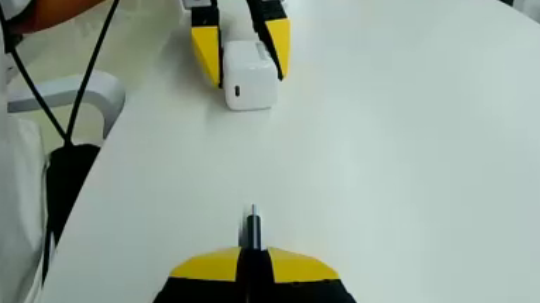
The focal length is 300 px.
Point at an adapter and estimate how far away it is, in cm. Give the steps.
Location: (247, 71)
Edges: (223, 75), (277, 75)
Size in pixels = 277 - 223 = 54 px
Real size ≈ 3.7 cm
Distance from the camera = focal length × real size / size in pixels = 300 × 3.7 / 54 = 20.6 cm
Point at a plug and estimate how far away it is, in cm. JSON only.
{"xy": [248, 230], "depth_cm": 13.3}
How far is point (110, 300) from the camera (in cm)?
10.2
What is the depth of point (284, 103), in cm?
22.2
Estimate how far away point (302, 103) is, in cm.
22.2
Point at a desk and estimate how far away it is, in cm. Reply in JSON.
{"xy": [463, 130], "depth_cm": 19.6}
